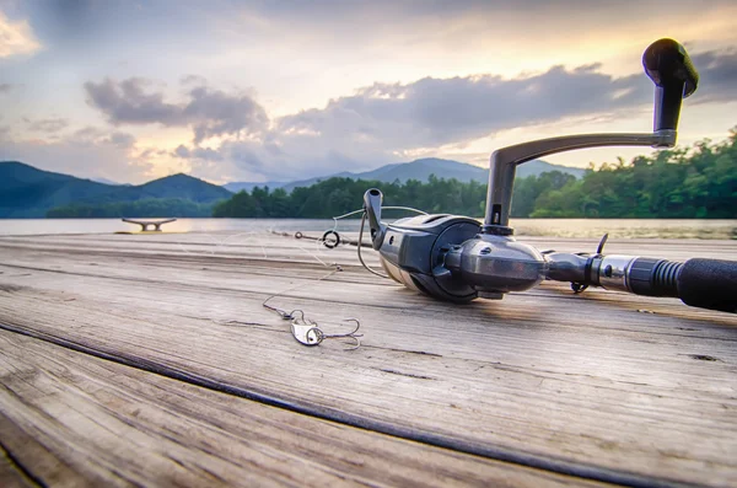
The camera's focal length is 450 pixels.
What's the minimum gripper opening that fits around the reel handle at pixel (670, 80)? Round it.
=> 2 cm
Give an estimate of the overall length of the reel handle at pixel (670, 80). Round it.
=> 4 cm
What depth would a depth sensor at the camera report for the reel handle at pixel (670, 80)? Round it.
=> 19 cm
